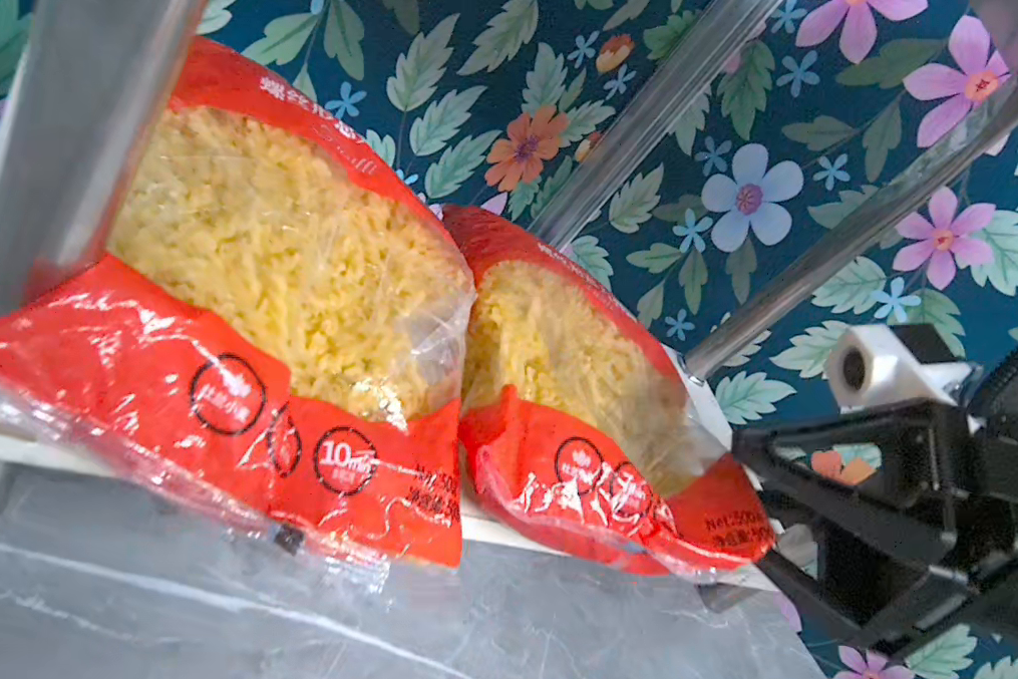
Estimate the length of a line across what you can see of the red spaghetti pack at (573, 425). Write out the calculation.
True size ≈ 15.9 cm
Edge pixels: (468, 263), (668, 572)
Size in the image = √((668 − 468)² + (572 − 263)²) = 368 px
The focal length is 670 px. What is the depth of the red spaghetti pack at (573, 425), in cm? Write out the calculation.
Distance from the camera = focal length × true size ÷ size in the image = 670 × 15.9 ÷ 368 = 28.9 cm
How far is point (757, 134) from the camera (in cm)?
60.6
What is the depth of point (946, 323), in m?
0.533
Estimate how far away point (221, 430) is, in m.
0.191
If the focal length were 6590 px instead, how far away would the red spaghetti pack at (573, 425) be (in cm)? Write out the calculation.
Distance from the camera = focal length × true size ÷ size in the image = 6590 × 15.9 ÷ 368 = 284.7 cm
